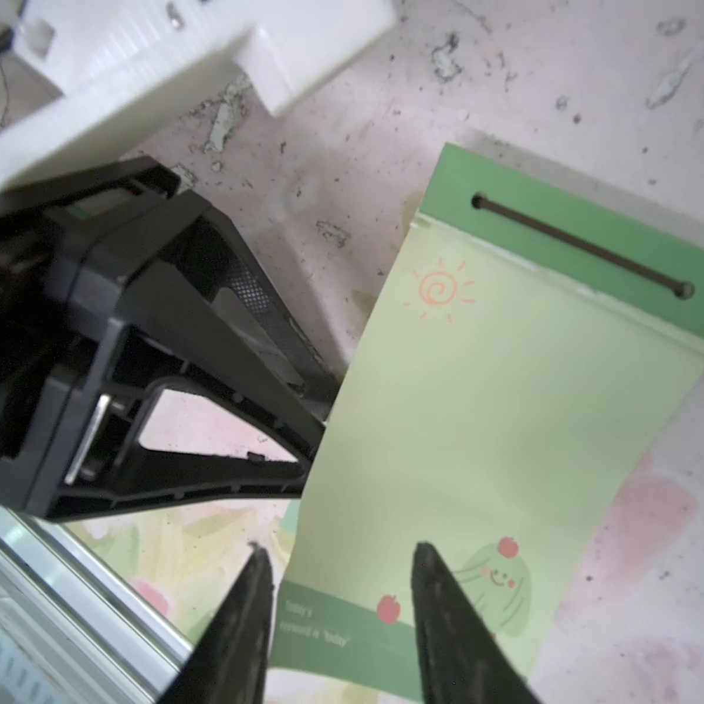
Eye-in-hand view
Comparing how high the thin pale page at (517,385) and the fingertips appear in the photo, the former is higher.
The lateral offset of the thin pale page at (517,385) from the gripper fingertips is 2 in to the right.
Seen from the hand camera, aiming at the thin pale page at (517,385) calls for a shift up.
